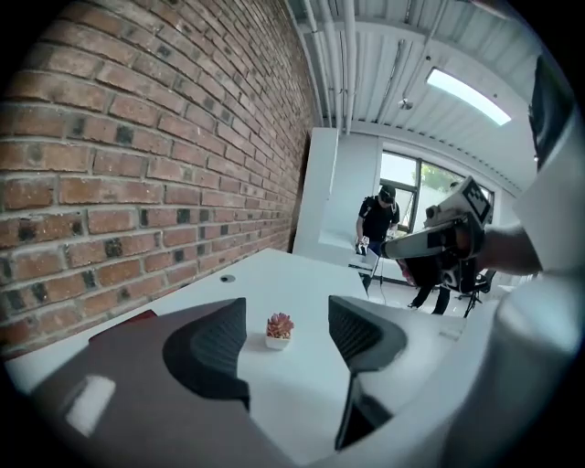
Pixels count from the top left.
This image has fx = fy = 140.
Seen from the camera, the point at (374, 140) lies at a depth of 2128 mm.
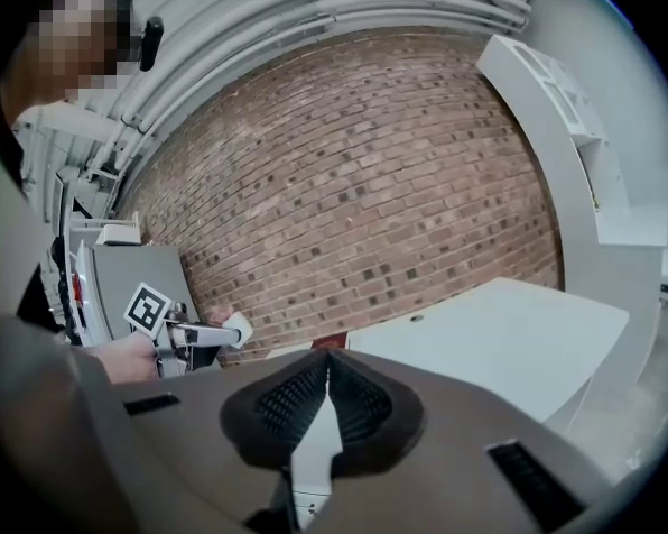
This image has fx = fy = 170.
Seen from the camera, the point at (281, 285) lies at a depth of 779 mm.
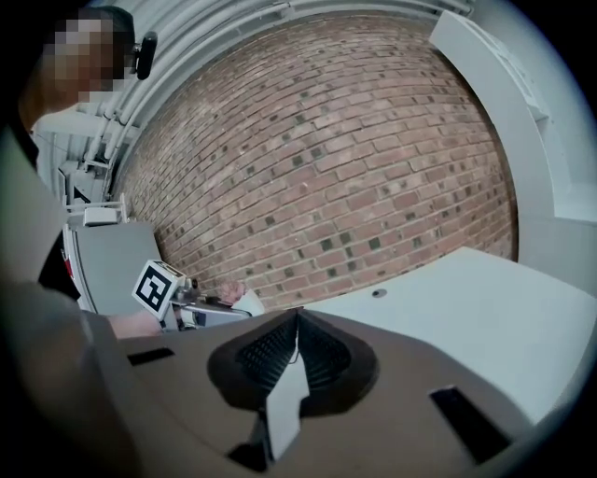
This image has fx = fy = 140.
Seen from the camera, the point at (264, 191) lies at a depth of 554 mm.
